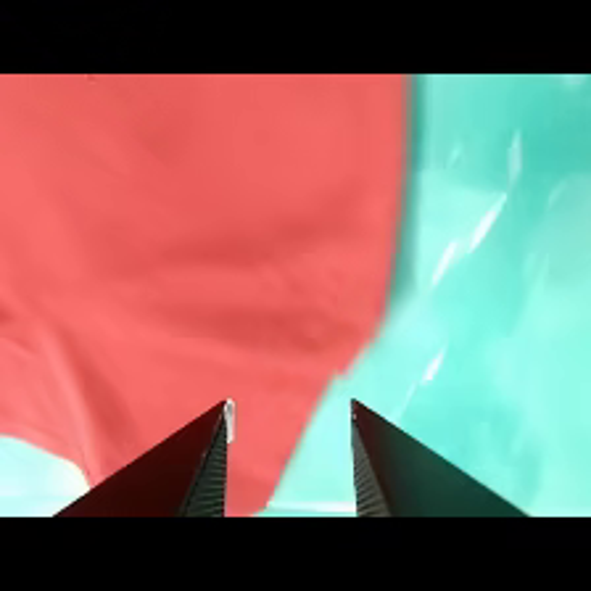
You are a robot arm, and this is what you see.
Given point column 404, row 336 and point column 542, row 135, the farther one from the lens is point column 404, row 336.
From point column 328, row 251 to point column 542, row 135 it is 8.7 centimeters.
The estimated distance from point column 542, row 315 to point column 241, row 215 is 12.6 centimeters.
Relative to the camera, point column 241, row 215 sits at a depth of 25.1 centimeters.
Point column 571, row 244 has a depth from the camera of 21.9 centimeters.
